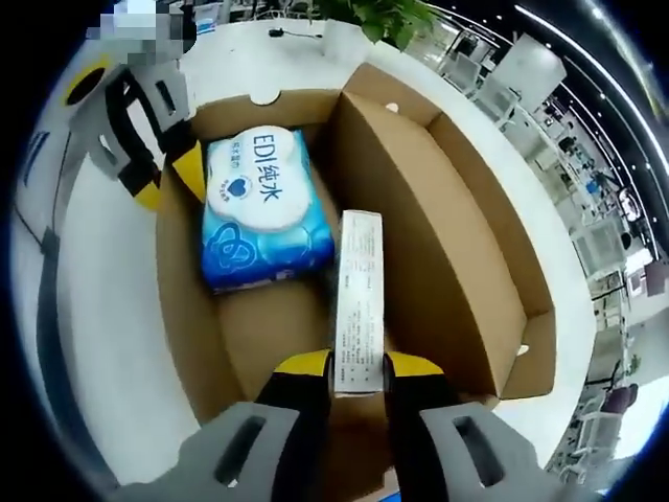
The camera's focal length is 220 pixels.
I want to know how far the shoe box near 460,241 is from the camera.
around 15 cm
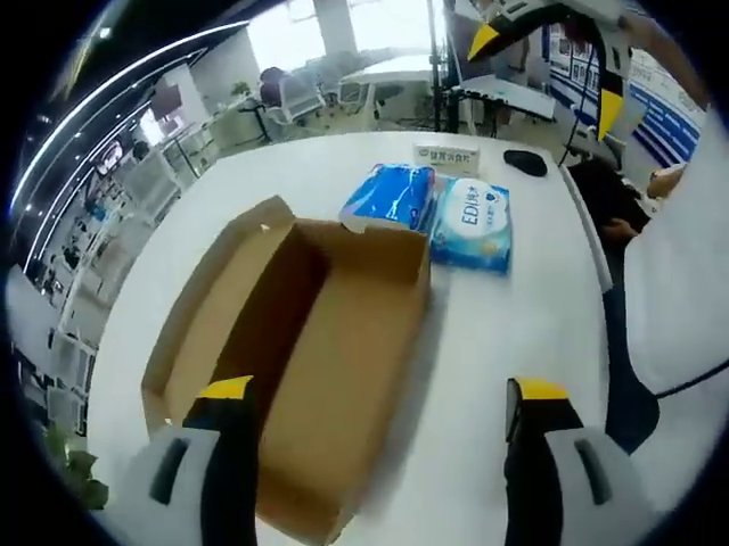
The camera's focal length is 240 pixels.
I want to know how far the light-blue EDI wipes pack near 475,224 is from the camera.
around 26 cm
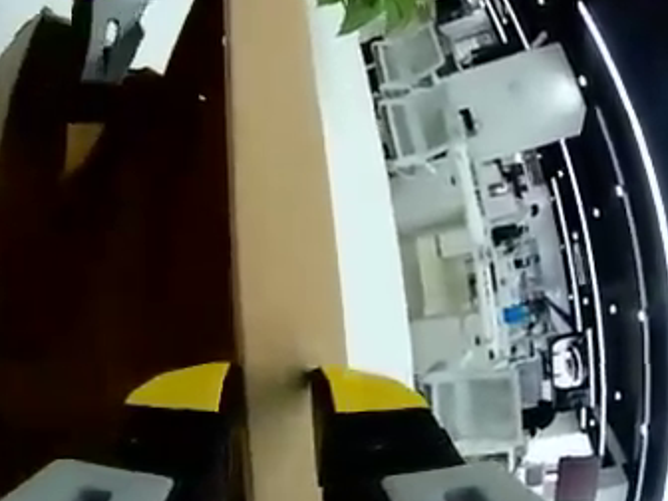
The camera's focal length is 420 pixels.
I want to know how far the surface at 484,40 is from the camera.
around 505 cm
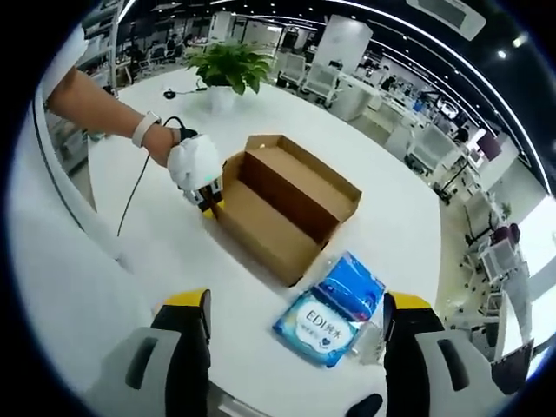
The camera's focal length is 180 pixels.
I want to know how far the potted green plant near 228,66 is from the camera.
around 52 cm
